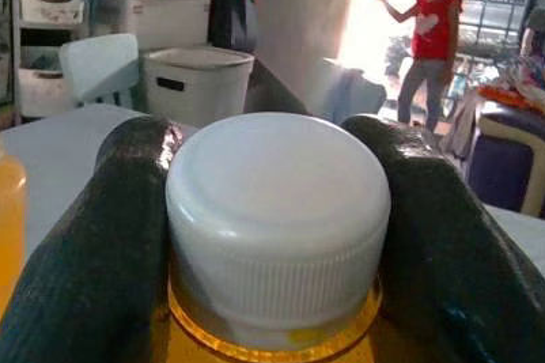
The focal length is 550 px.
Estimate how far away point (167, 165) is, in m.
0.07
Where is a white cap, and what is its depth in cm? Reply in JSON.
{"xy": [279, 199], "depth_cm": 6.4}
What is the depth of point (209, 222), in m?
0.06
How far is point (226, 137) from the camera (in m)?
0.07
